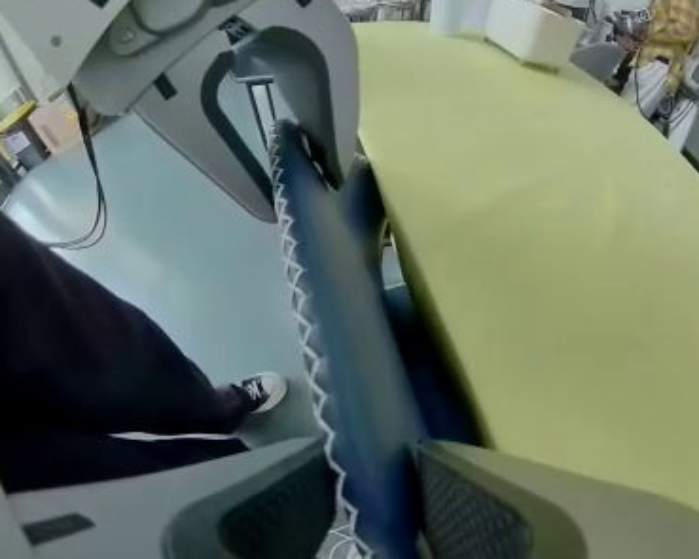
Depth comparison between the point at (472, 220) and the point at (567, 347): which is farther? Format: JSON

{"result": "point at (472, 220)"}

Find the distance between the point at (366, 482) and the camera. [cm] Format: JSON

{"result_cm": 9.0}

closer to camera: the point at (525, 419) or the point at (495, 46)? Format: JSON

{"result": "point at (525, 419)"}

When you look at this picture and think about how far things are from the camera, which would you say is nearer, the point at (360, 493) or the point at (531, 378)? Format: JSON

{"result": "point at (360, 493)"}

